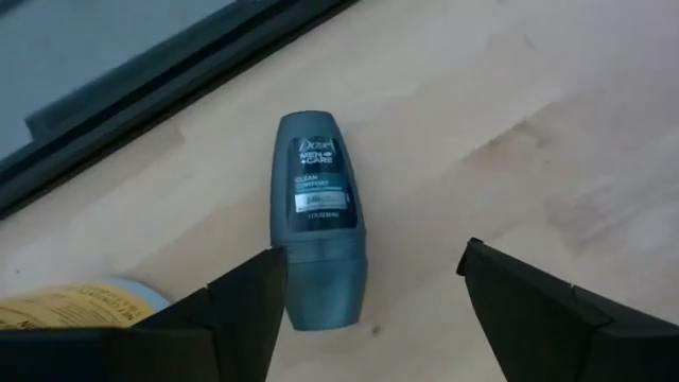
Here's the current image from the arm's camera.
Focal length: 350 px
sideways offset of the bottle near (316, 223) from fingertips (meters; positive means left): 0.021
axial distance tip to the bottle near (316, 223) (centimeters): 3.8
